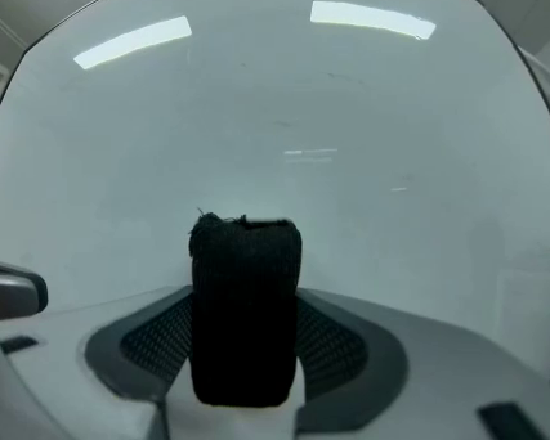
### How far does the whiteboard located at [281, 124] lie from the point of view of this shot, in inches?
Around 5.5 inches.

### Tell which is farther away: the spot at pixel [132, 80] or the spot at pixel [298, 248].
I'd go with the spot at pixel [132, 80].

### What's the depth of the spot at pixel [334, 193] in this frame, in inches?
5.4 inches from the camera.

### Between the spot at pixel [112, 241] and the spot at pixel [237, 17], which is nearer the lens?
The spot at pixel [112, 241], it seems.

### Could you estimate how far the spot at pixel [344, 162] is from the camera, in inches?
The depth is 5.5 inches.

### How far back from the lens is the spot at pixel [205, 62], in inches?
It's about 5.6 inches away.

